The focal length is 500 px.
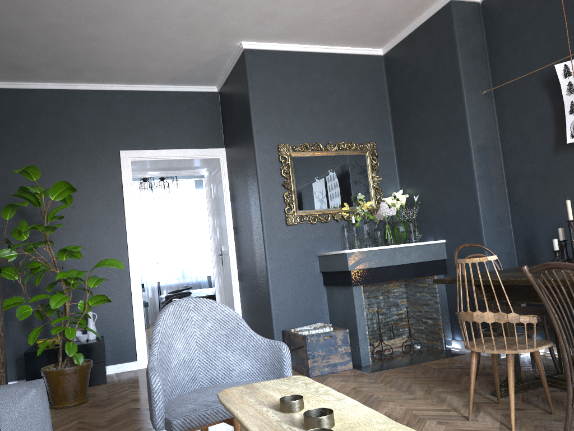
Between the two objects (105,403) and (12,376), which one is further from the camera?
(12,376)

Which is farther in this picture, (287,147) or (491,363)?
(287,147)

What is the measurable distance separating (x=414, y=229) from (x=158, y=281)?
6.41 meters

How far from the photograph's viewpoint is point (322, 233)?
15.5 ft

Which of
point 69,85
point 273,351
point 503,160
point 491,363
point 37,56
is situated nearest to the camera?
point 273,351

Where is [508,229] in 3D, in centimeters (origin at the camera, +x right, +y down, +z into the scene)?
(183, 5, 409)

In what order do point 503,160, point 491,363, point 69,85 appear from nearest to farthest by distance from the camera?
point 491,363
point 503,160
point 69,85

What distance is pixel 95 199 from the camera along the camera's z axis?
515cm

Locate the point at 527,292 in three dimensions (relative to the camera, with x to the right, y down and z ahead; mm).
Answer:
(1323, 378, 2738)

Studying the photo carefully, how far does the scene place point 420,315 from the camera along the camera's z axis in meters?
4.71

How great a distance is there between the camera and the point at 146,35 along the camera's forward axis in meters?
4.31

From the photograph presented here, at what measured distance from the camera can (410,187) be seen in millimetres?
4905

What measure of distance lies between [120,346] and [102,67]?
2.79 metres

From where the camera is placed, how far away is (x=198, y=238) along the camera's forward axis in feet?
32.8

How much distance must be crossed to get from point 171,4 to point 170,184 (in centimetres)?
630

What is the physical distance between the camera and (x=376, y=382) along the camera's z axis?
3576 mm

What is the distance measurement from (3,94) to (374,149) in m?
3.74

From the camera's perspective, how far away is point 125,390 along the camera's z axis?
164 inches

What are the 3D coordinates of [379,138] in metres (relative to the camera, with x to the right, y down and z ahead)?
(0.94, -0.86, 5.06)

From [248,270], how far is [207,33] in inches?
90.6

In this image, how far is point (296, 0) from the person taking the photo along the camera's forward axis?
3991mm

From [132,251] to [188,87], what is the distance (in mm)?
1927

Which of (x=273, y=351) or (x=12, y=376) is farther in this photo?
(x=12, y=376)
